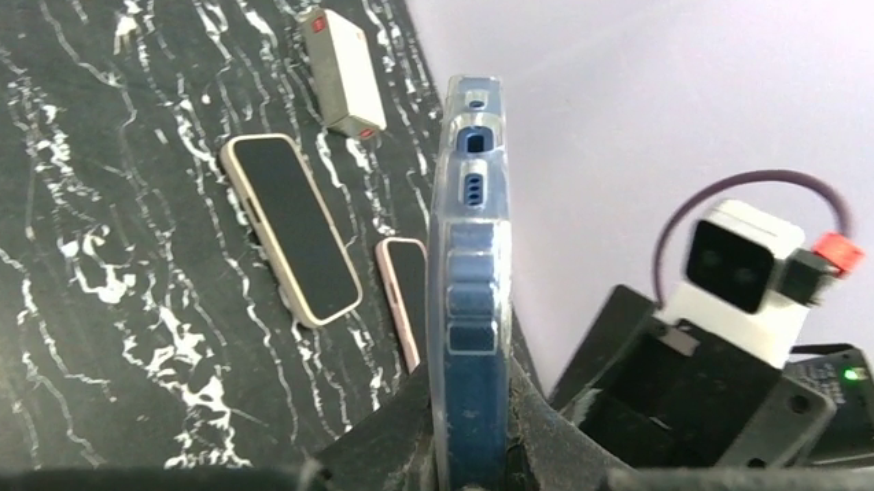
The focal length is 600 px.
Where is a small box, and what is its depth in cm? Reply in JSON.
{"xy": [336, 50], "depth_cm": 54.4}
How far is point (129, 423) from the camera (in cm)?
31.4
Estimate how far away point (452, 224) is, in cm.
8.8
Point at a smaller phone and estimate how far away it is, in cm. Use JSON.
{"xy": [401, 254], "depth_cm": 57.8}
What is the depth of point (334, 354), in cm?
47.0
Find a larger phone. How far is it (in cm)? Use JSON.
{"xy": [260, 158], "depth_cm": 44.5}
